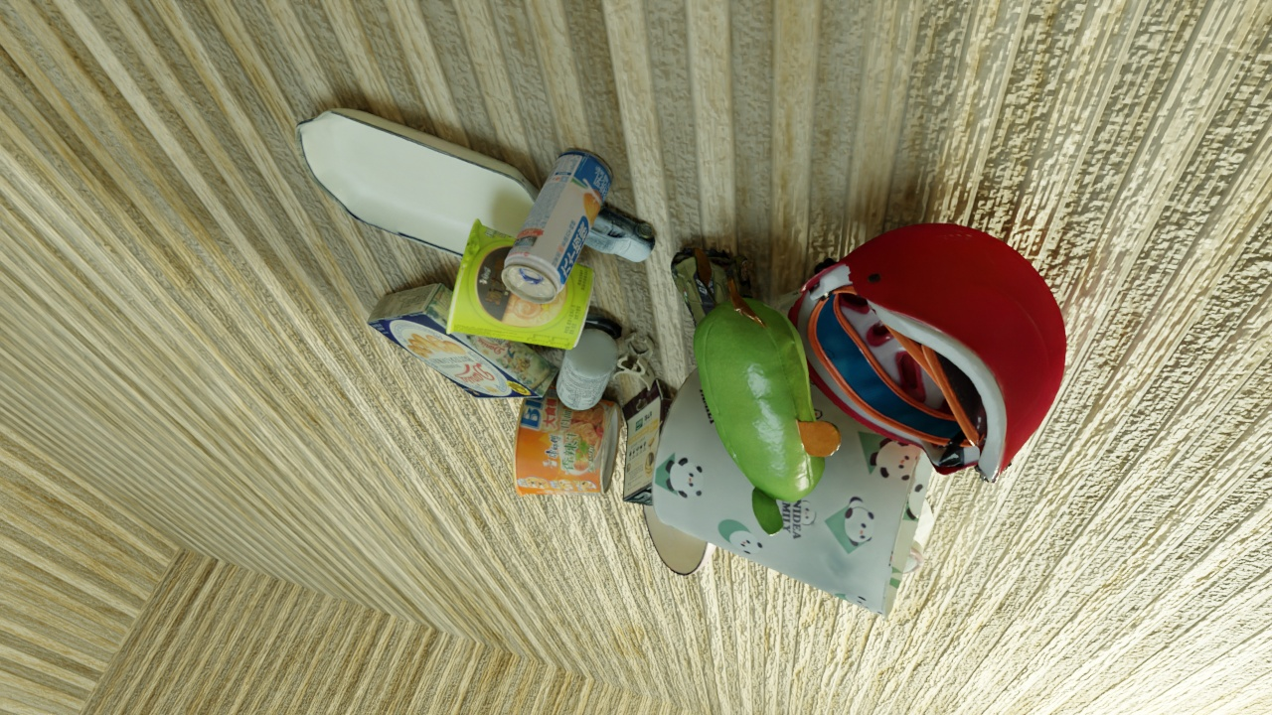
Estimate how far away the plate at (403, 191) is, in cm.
88.0
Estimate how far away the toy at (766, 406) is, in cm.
78.3
